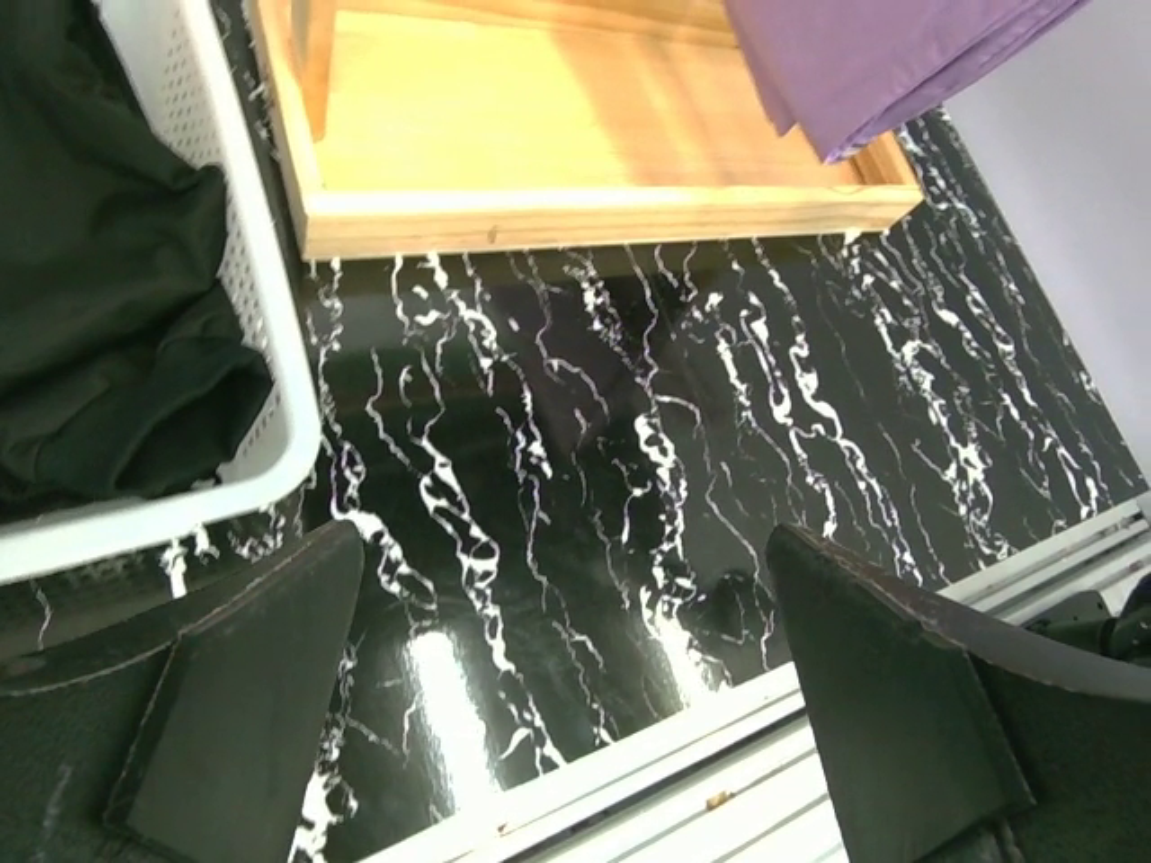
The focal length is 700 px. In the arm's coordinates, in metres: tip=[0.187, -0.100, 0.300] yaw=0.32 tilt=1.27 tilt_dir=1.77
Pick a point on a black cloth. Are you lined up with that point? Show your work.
Black cloth: pixel (133, 391)
Where the gripper would land if it went straight down: (381, 646)
Gap right in the image ≈ -0.133 m
Gap up in the image ≈ 0.097 m
Image right, in the arm's axes = (cos(yaw), sin(yaw)) = (cos(0.32), sin(0.32)) = (0.949, 0.315)
Image up, in the arm's axes = (-sin(yaw), cos(yaw)) = (-0.315, 0.949)
Move = gap right × image right + gap up × image up = -0.133 × (0.949, 0.315) + 0.097 × (-0.315, 0.949) = (-0.157, 0.050) m
Goal = tip + move = (0.187, -0.100) + (-0.157, 0.050) = (0.030, -0.050) m
Length of the move = √((-0.157)² + 0.050²) = 0.165 m
Lined up (within 0.02 m)? 0.165 ≥ 0.02, so no
